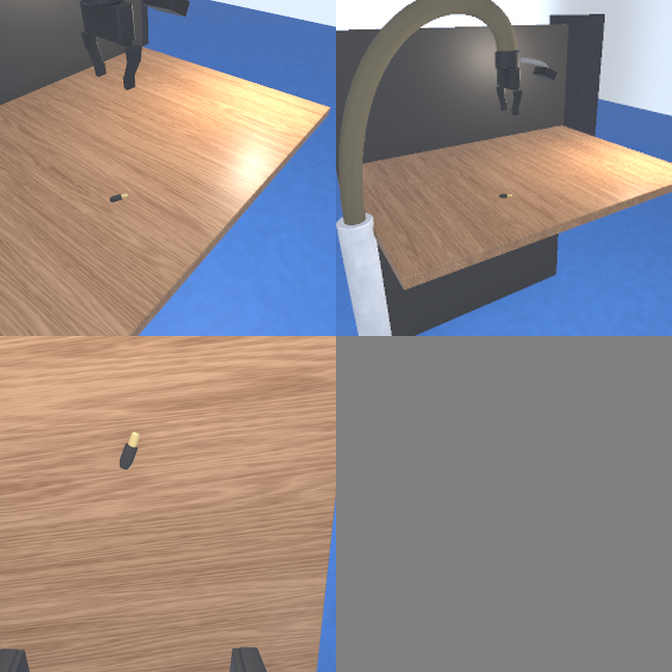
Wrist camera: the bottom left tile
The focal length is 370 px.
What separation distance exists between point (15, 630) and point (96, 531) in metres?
0.17

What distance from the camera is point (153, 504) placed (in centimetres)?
38.7

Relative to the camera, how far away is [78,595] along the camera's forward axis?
433 mm

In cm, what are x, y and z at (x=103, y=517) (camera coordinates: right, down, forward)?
(-6.7, 1.4, 39.0)

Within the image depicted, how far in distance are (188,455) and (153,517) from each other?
0.08 m

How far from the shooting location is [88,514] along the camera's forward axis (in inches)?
15.24

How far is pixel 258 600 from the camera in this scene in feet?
1.49

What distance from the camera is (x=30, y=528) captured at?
39.0 centimetres

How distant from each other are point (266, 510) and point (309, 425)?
0.10 metres

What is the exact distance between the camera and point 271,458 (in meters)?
0.37

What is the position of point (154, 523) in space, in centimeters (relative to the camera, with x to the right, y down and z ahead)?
(-1.4, 2.1, 39.7)

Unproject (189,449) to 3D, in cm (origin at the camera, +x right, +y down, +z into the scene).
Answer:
(2.1, -5.3, 36.3)

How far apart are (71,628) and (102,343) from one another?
325 millimetres

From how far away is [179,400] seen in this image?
1.120 feet

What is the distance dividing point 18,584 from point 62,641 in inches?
3.88

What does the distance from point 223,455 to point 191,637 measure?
0.24m

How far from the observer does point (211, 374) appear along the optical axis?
33.3cm

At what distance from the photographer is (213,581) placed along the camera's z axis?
17.22 inches
